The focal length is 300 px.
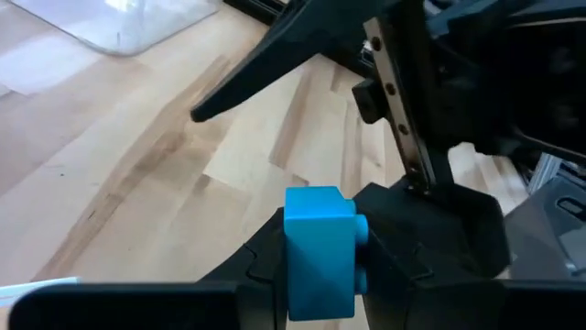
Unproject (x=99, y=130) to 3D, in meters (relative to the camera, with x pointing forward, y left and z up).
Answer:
(0.219, 0.146, 0.028)

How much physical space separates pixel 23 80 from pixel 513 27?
30.1cm

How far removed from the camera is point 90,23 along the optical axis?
0.28 meters

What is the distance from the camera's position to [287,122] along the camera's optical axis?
0.32 metres

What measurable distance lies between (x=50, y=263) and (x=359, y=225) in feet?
0.55

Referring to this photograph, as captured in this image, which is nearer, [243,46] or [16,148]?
[16,148]

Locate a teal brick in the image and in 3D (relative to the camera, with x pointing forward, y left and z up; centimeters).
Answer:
(319, 247), at (8.3, -0.7, -2.2)

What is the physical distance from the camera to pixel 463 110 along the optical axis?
11.7 centimetres

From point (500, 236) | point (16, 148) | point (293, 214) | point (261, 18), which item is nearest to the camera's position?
point (293, 214)

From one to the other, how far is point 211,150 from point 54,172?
4.19 inches

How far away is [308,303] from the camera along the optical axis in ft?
0.28

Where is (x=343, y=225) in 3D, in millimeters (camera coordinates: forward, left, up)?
(82, -13, -16)

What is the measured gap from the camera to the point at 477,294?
0.04m

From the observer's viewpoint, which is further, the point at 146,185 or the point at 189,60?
the point at 189,60

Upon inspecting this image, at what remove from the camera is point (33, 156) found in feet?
0.61

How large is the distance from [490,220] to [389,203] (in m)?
0.04

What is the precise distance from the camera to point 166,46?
1.041 ft

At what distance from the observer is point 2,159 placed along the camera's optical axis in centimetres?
17.8
